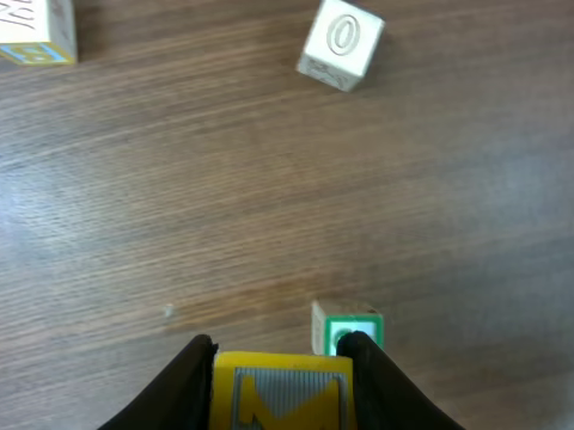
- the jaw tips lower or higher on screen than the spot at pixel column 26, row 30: lower
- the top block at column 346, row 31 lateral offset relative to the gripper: right: 3.1 centimeters
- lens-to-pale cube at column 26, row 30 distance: 17.0 centimeters
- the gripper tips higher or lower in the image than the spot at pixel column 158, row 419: higher
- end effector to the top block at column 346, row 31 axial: 13.0 centimeters
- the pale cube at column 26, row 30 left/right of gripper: left
